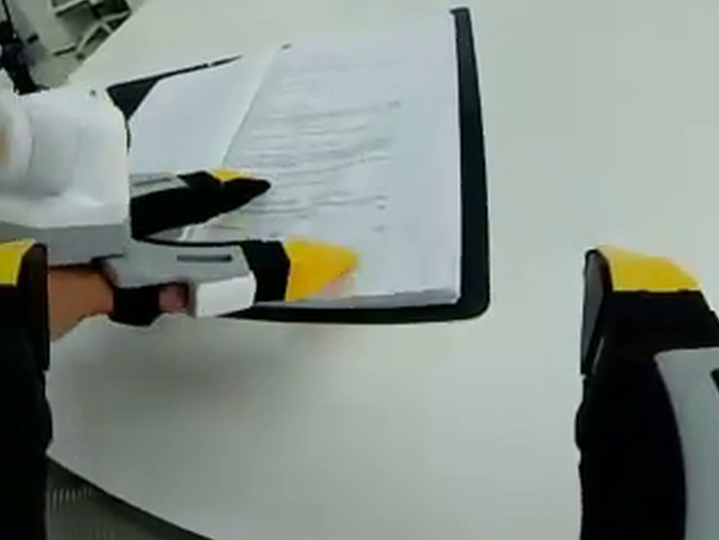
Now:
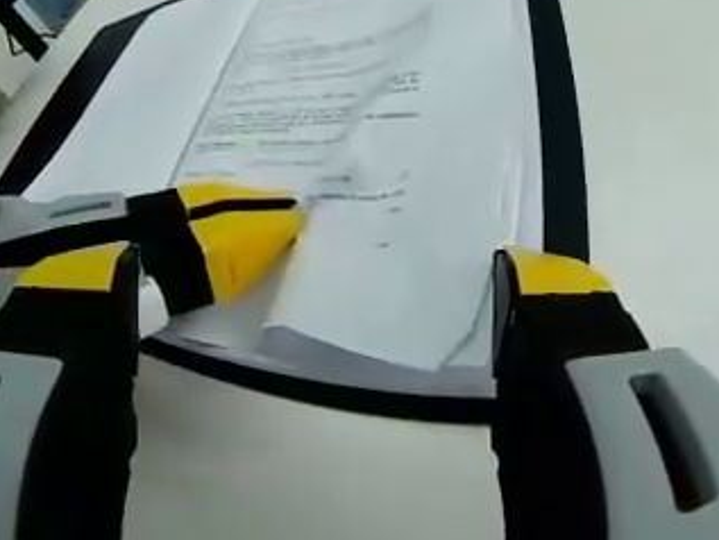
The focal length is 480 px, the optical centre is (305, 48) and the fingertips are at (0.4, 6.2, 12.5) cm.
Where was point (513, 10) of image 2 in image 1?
[451, 98]
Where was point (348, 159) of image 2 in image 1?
[345, 183]
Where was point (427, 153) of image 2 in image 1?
[397, 180]
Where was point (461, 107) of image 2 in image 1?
[421, 161]
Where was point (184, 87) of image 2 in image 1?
[205, 137]
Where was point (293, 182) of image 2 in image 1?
[305, 195]
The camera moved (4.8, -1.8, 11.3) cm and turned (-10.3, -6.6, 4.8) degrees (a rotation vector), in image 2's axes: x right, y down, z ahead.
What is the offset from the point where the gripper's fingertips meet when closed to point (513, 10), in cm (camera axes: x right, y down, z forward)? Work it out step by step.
Match in image 1: (451, 98)
Lens distortion: too large to triangulate
Depth by eye: about 21.5 cm
Right of the camera: about 10.0 cm
Down from the camera: about -1.9 cm
Offset = (right, down, depth) - fingertips = (10.0, -1.9, 21.5) - (0.4, 6.2, 12.5) = (9.6, -8.1, 9.0) cm
Between the fingers? no
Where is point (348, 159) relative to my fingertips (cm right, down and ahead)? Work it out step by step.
Match in image 1: (345, 183)
Lens distortion: small
Without the rotation = (345, 183) rotated by (10.3, 6.6, -4.8) degrees = (407, 89)
Disparity in y = 89 - 159 = -70 px
Pixels from centre = 89 - 48 = 41 px
Depth = (focal length * move down - pixels from centre * move ahead) / disparity = (480 * (-1.8) - 41 * 11.3) / (-70) = (-864 - 463.3) / (-70) = -1327.3 / (-70) = 19.0 cm
Right of the camera = (x - centre x) * depth / focal length = (348 - 305) * 19.0 / 480 = 1.7 cm
Down from the camera = (y - centre y) * depth / focal length = (159 - 48) * 19.0 / 480 = 4.4 cm
Offset = (right, down, depth) - fingertips = (1.7, 4.4, 19.0) - (0.4, 6.2, 12.5) = (1.3, -1.8, 6.5) cm
Between the fingers? no
